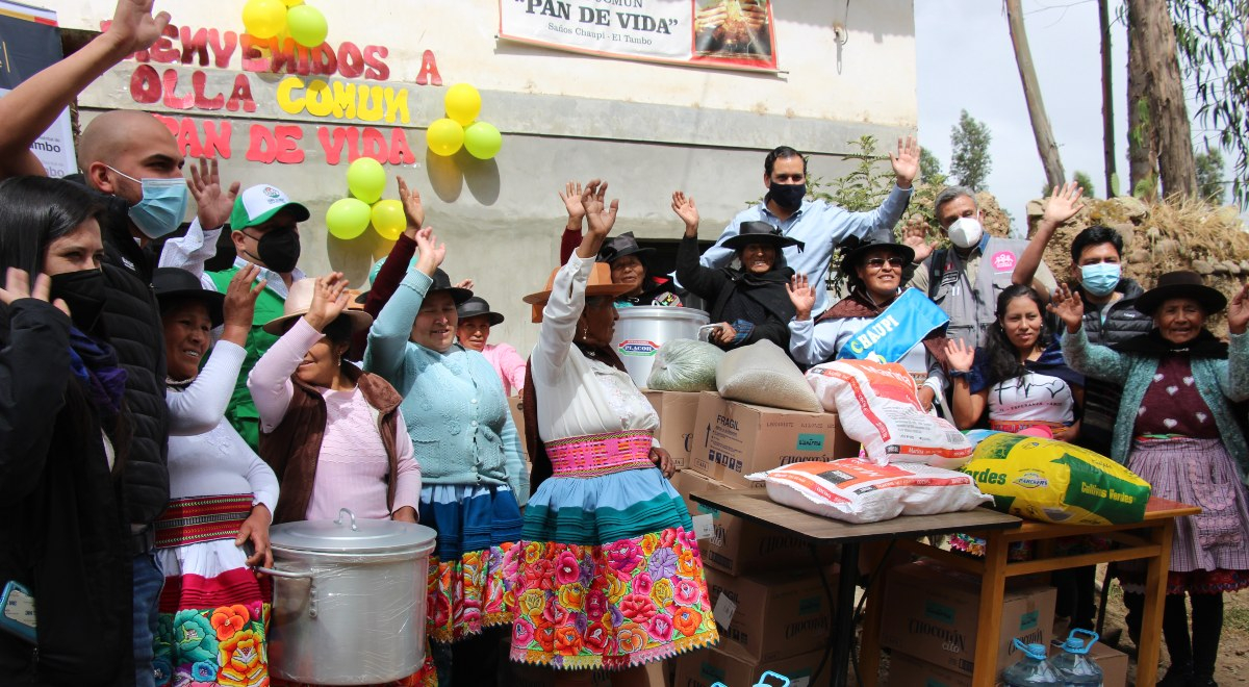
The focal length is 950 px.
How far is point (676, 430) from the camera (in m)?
4.559
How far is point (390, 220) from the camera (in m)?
7.938
